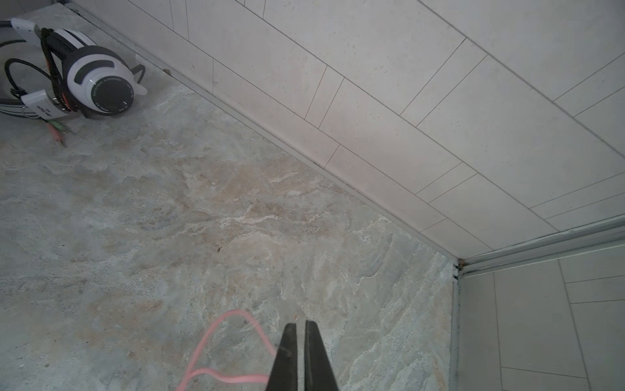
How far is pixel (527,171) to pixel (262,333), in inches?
20.7
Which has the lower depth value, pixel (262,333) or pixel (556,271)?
pixel (262,333)
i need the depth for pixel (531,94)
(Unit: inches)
12.3
